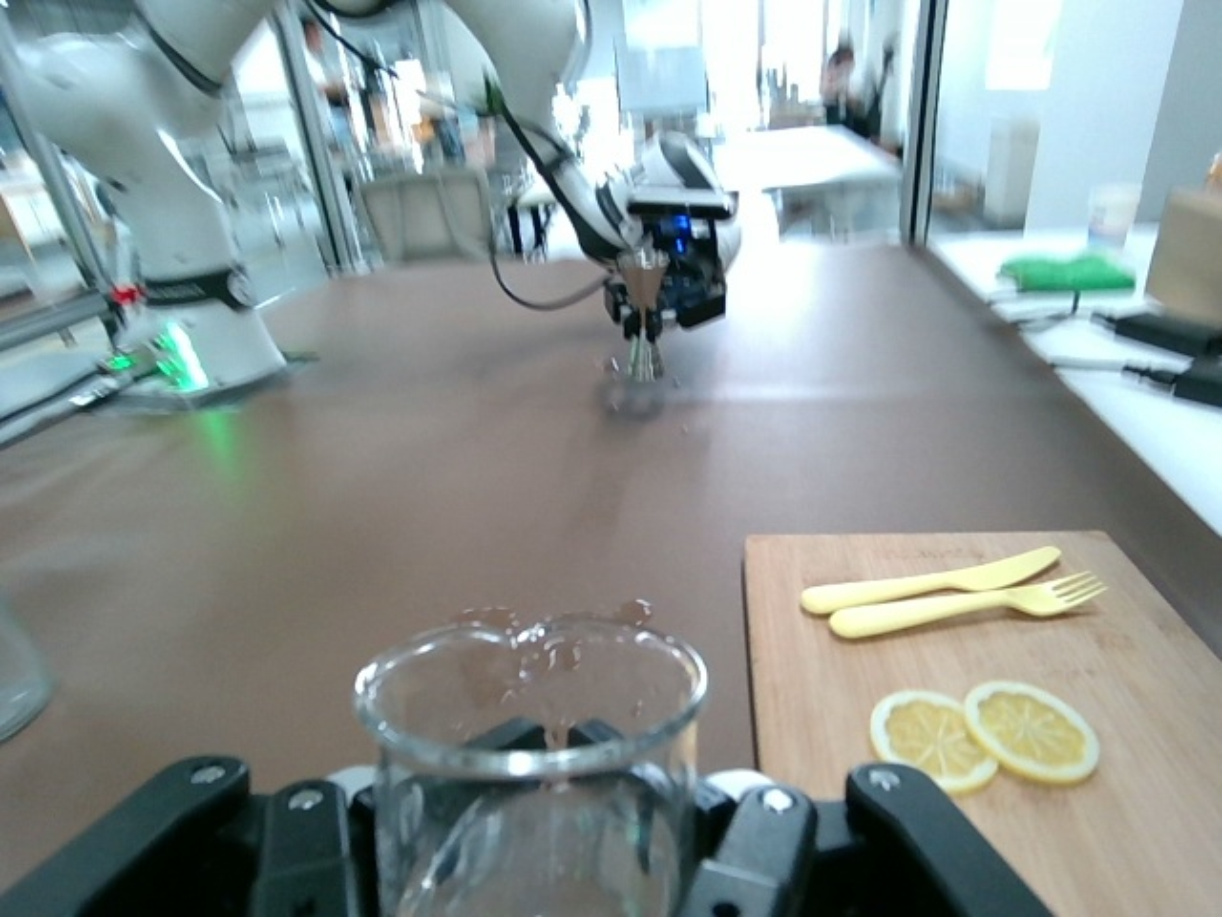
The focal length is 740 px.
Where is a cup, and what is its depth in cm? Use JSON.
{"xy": [537, 782], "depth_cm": 10.9}
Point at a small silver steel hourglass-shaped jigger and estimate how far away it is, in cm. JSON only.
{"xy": [642, 268], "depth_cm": 74.8}
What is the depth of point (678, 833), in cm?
11.5
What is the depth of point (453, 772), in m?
0.11
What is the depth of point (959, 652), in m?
0.40
